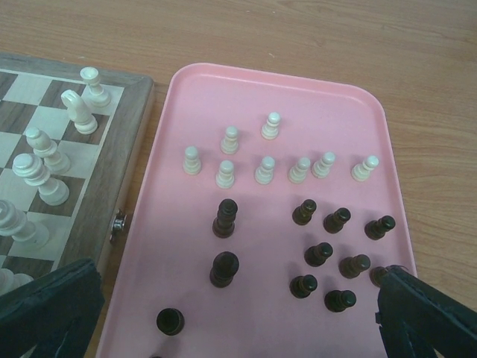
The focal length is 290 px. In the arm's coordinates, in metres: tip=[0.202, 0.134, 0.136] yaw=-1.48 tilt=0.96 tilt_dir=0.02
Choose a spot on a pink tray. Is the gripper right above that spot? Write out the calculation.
Pink tray: at (252, 317)
Spot straight below the gripper: (224, 313)
Error right in the picture ≈ 0.020 m
Error up in the picture ≈ -0.003 m
Picture right, in the arm's axes = (cos(yaw), sin(yaw)) = (cos(-1.48), sin(-1.48)) = (0.091, -0.996)
Picture up, in the arm's axes = (-sin(yaw), cos(yaw)) = (0.996, 0.091)
Move = error right · picture right + error up · picture up = 0.020 · (0.091, -0.996) + (-0.003) · (0.996, 0.091) = (-0.001, -0.020) m
Target = tip + move = (0.202, 0.134) + (-0.001, -0.020) = (0.201, 0.114) m
Distance to move = √((-0.001)² + (-0.020)²) = 0.02002 m
Lined up (within 0.02 m)? 0.02002 ≥ 0.02, so no
